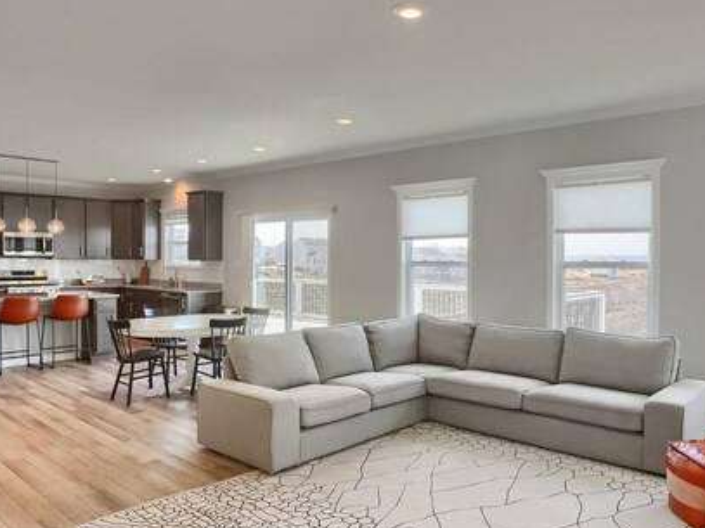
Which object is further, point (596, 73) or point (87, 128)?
point (87, 128)

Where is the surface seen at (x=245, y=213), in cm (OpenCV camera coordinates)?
(-161, -77, 885)

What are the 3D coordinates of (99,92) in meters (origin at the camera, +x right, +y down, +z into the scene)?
(-1.95, -1.34, 4.59)

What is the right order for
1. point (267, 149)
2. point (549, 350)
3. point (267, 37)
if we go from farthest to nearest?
point (267, 149)
point (549, 350)
point (267, 37)

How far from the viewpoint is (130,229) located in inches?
423

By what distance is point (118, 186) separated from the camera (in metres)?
10.9

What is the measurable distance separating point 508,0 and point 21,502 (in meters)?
3.91

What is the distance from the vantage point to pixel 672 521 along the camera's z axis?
3.05 m

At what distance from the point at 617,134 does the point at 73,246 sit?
9041 mm

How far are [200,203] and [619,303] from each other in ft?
21.5

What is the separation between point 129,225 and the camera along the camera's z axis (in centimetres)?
1076

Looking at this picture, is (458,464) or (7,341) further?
(7,341)

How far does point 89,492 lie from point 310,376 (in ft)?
5.49

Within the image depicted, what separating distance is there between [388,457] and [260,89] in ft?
9.59

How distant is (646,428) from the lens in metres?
3.70

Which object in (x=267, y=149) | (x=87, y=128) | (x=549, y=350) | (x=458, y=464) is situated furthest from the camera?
(x=267, y=149)

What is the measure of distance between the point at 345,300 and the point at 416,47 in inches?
168

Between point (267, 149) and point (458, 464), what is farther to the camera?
point (267, 149)

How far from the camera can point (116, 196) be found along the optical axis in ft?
36.8

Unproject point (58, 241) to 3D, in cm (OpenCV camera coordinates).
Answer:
(-498, -39, 1014)

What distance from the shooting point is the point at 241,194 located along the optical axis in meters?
8.93

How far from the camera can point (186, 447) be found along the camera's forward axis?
4.47m

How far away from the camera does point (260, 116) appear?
531 centimetres
